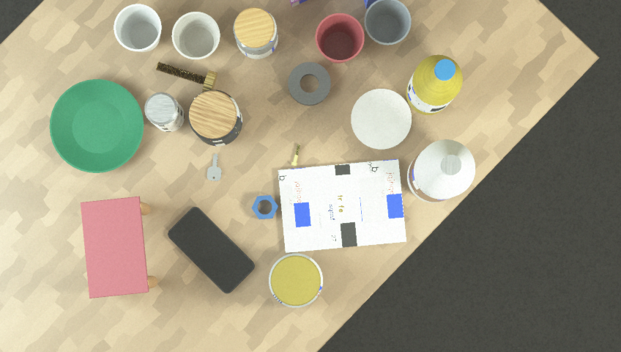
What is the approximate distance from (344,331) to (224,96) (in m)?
1.11

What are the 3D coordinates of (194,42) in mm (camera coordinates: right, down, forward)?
(-196, -224, 2387)

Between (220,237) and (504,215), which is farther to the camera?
(504,215)

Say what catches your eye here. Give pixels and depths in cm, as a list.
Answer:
- jar (295,280): 225.7 cm
- bottle (433,84): 215.3 cm

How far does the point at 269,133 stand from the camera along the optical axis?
7.815 feet

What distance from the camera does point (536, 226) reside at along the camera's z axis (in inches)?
127.68

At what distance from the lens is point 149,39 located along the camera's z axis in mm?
2387

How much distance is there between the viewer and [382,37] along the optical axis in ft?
7.83

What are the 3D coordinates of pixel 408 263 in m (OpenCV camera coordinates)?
(0.226, 0.200, 3.238)

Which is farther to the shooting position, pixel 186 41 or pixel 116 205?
pixel 186 41

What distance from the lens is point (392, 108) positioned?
2380mm

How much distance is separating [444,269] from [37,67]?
47.71 inches

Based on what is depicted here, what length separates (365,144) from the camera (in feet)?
7.80

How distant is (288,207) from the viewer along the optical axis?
7.754ft

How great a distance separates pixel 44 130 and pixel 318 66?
1.558 ft

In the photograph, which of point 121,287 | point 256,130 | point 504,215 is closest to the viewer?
point 121,287

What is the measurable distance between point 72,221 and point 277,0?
0.51 meters

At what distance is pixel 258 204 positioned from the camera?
7.777ft
